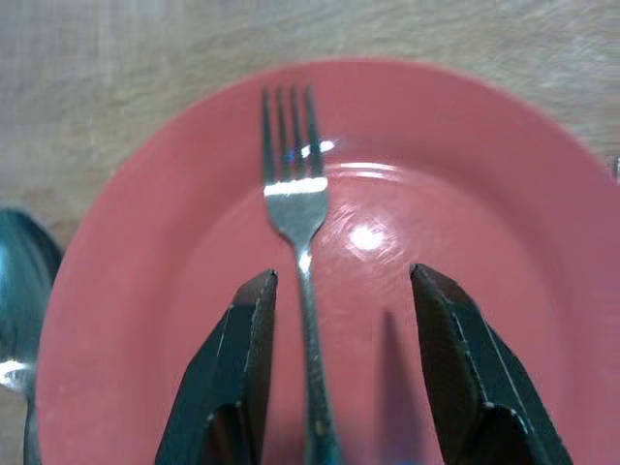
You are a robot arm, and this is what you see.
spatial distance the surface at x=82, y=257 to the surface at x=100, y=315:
0.02 m.
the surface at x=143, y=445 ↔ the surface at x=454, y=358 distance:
0.10 m.
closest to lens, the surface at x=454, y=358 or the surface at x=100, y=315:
The surface at x=454, y=358.
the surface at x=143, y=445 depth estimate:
0.12 m.
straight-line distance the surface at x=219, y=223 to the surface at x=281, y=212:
0.02 m.
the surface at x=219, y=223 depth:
0.14 m.
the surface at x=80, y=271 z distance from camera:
0.13 m.
